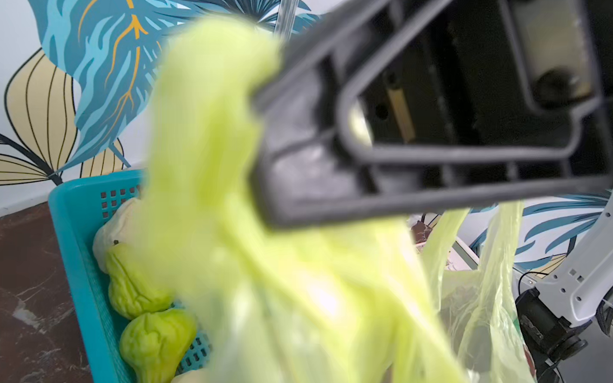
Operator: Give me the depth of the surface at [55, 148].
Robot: About 19.5 inches.
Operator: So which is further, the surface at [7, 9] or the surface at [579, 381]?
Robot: The surface at [579, 381].
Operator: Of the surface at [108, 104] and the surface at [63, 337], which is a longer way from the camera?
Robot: The surface at [108, 104] sits farther back.
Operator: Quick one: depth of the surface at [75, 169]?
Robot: The depth is 21.1 inches.
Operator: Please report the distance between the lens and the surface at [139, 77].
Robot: Around 21.7 inches.
